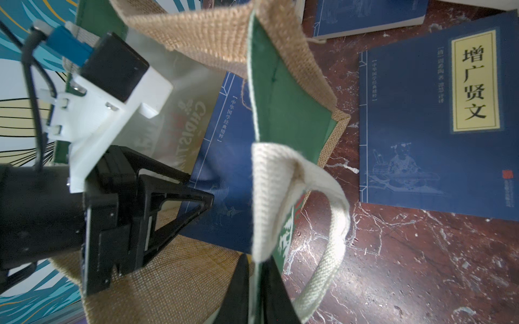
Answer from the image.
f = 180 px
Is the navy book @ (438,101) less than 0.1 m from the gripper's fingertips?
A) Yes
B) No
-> B
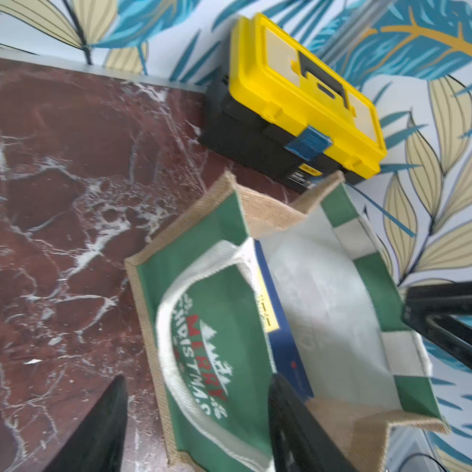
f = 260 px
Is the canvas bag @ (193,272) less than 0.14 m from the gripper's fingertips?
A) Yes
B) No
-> A
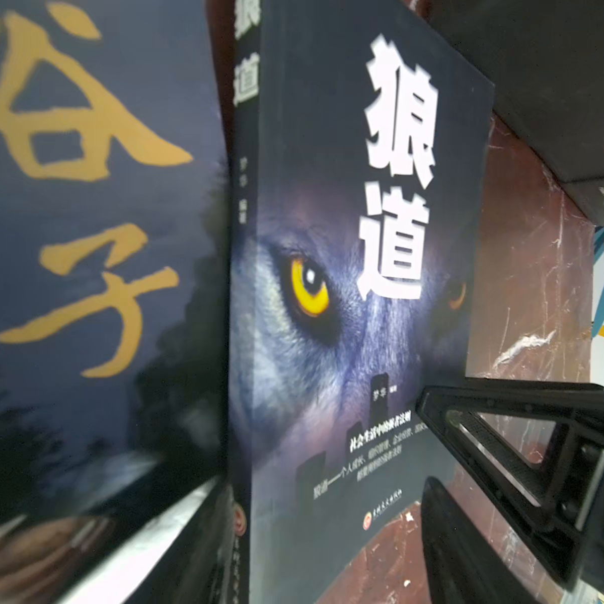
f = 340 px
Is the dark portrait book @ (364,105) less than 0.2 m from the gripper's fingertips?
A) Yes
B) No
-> A
